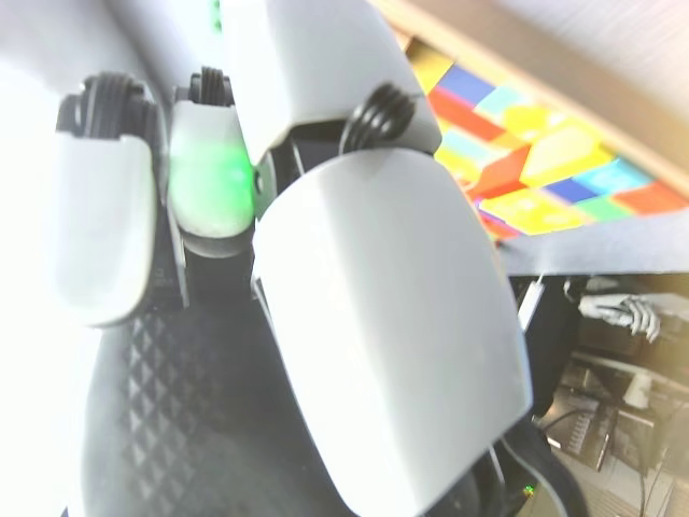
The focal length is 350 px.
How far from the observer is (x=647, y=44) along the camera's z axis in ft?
0.480

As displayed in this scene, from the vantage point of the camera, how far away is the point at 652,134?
0.568ft

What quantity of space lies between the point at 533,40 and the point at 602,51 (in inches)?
1.38

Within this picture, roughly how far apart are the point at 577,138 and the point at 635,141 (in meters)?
0.031

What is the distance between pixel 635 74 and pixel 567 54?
3.8 cm

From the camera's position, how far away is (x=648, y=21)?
137 millimetres

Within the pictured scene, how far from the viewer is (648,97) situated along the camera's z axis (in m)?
0.171

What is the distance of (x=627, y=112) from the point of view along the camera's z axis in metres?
0.169

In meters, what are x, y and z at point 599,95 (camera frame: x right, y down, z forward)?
(0.128, -0.092, 0.165)

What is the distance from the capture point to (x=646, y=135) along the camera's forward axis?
0.565 ft

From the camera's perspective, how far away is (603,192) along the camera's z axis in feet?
0.696

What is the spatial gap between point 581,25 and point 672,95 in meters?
0.064

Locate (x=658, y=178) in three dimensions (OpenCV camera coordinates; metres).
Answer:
(0.181, -0.057, 0.189)

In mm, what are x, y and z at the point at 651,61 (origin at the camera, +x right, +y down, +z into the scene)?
(147, -104, 153)

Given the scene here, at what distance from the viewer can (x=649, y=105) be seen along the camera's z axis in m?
0.172

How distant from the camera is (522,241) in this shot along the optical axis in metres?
0.446
